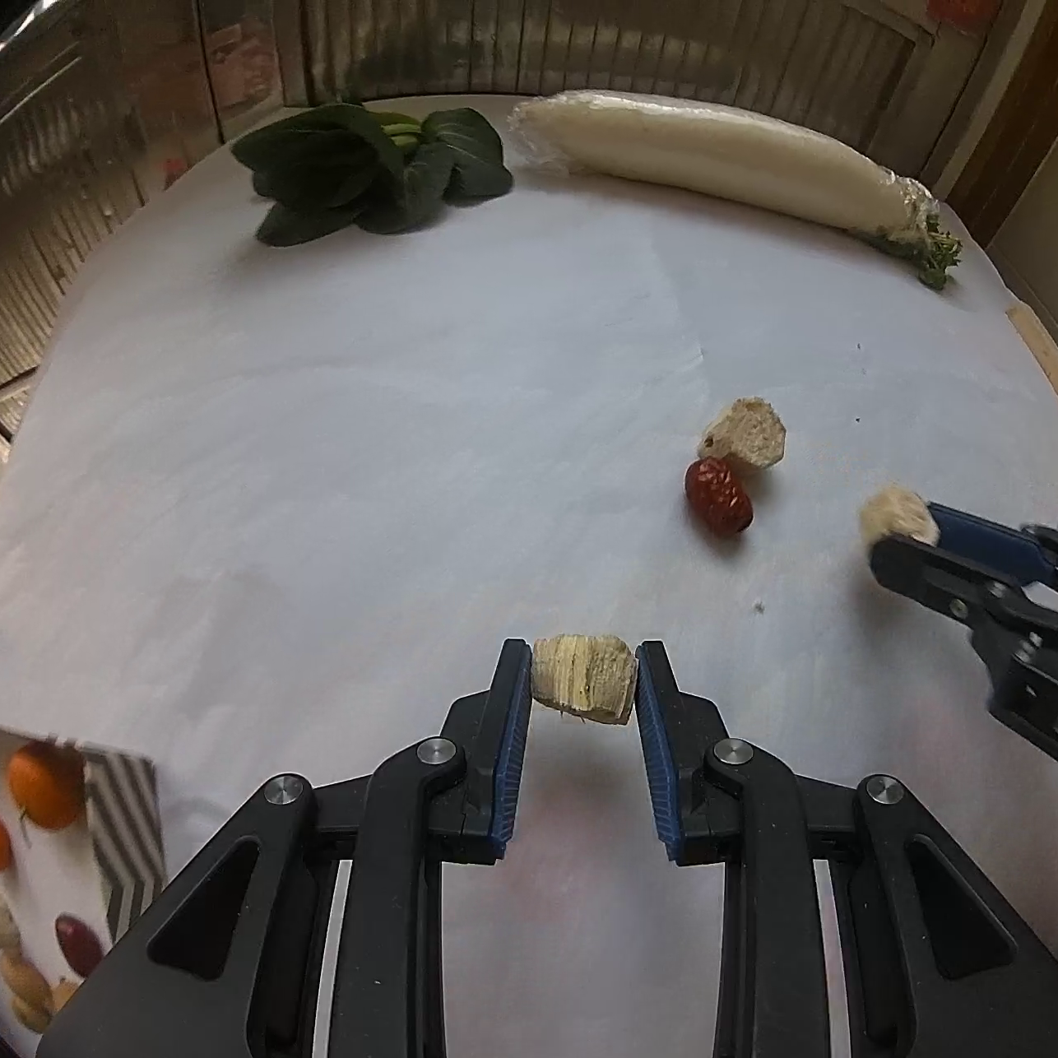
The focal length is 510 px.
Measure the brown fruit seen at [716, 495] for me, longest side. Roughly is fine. About 3 cm
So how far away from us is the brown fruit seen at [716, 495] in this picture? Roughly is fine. About 17 cm
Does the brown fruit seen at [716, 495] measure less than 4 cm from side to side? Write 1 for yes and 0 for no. 1
